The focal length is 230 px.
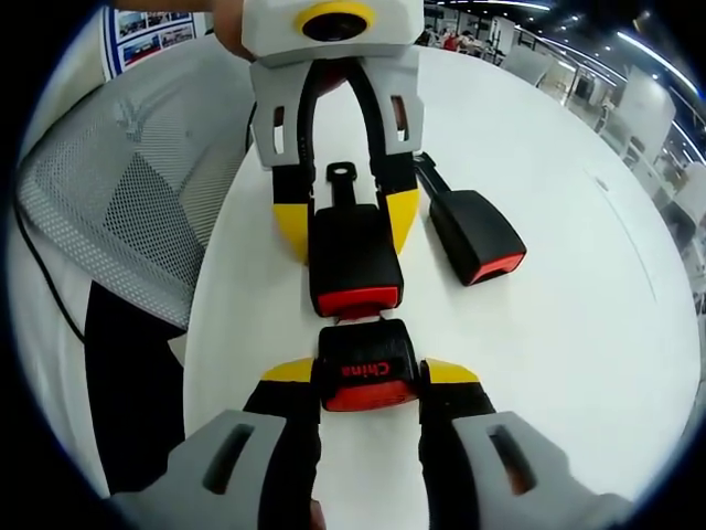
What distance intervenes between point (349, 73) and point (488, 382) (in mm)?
202

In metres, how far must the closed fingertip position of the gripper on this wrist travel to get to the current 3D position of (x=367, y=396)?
0.026

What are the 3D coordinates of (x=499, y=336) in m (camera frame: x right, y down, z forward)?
(0.097, 0.050, 0.134)

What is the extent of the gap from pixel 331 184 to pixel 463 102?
32.7 centimetres

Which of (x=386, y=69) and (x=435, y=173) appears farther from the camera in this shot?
(x=435, y=173)

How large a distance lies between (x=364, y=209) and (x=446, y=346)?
4.02 inches

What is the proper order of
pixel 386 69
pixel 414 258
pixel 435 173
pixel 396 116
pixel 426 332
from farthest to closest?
pixel 435 173 → pixel 414 258 → pixel 426 332 → pixel 396 116 → pixel 386 69

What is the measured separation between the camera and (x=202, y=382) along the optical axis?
0.112m

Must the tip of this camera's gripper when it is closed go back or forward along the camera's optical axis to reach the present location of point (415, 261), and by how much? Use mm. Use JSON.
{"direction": "forward", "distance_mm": 39}

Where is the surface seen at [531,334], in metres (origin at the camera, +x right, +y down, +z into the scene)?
(0.128, 0.053, 0.133)

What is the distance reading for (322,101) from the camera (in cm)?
31.5

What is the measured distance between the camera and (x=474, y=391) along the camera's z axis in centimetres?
7.3

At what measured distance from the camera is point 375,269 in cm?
12.3

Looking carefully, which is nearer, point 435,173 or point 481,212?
point 481,212

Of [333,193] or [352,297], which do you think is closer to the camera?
[352,297]

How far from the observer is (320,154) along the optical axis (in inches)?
8.95

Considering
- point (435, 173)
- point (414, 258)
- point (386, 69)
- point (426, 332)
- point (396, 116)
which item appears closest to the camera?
point (386, 69)

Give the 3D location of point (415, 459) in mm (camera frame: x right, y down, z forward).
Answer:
(32, 112, 95)

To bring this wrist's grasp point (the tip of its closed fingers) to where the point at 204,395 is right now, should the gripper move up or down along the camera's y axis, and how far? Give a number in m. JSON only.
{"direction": "down", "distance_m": 0.024}

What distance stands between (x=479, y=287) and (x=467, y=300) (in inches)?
0.63

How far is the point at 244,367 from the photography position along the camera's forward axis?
122 mm

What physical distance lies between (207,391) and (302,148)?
15.7 centimetres

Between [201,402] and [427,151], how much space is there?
0.306m

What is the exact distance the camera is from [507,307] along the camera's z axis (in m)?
0.146

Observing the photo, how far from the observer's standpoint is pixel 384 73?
91 millimetres

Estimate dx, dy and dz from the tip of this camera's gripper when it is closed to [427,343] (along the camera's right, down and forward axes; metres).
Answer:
(0.038, -0.012, 0.008)

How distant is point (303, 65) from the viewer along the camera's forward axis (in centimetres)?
8.2
